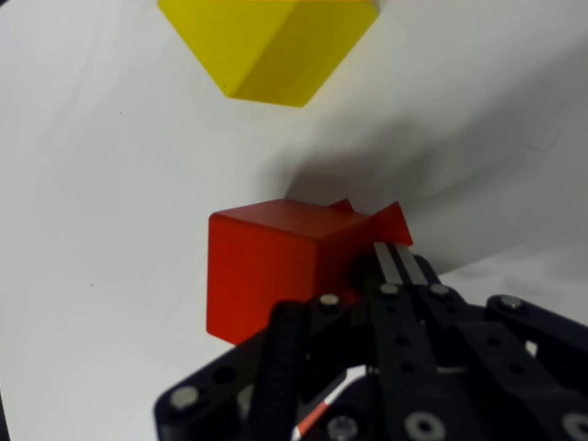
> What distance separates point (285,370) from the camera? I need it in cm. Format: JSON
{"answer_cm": 9.1}
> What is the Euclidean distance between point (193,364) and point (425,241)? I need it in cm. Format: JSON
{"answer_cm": 16.5}
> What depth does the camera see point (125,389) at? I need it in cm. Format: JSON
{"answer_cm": 30.0}
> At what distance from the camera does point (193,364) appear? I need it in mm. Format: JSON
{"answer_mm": 255}
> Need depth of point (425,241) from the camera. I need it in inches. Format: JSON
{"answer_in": 6.5}
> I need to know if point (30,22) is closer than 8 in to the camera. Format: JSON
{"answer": false}
